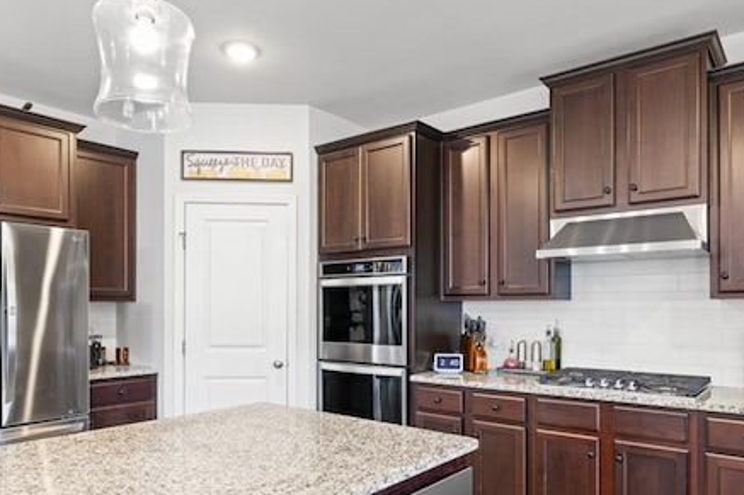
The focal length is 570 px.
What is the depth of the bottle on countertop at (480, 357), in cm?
366.0
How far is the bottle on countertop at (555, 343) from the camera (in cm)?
353.0
